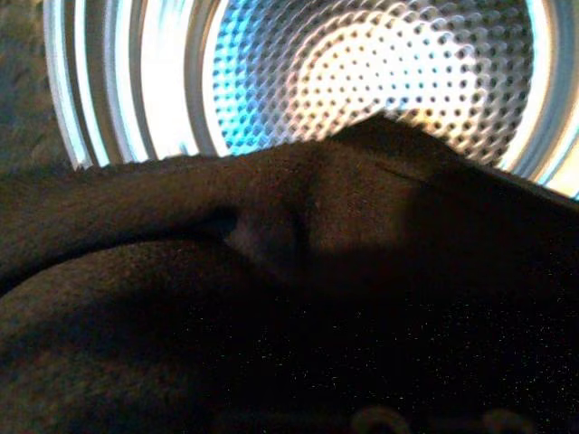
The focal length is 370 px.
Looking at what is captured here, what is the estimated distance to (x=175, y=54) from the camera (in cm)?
40.2

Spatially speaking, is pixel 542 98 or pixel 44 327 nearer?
pixel 44 327

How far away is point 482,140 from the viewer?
35.6 cm

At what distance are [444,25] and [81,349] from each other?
1.261 ft

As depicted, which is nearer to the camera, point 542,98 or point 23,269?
point 23,269

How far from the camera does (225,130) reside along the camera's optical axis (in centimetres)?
42.5

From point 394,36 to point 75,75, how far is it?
32.3cm

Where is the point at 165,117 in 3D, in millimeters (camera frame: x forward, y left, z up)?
(423, 144, 110)

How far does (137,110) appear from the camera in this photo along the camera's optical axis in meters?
0.413

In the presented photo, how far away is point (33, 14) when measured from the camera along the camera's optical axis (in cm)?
35.4

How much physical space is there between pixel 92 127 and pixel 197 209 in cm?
39.3

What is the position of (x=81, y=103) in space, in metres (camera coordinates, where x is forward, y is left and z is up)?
(0.384, 0.218, 0.115)

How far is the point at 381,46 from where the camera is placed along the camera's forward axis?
0.363 m

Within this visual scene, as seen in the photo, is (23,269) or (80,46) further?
(80,46)

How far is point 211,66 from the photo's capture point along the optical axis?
0.407m

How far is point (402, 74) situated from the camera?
36.3 centimetres

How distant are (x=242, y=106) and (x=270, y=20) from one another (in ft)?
0.309

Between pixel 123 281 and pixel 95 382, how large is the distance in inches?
0.63

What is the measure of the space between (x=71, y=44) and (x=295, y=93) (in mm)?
229

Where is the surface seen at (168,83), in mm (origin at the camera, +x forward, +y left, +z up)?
(411, 136, 146)

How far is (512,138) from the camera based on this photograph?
34.9 cm
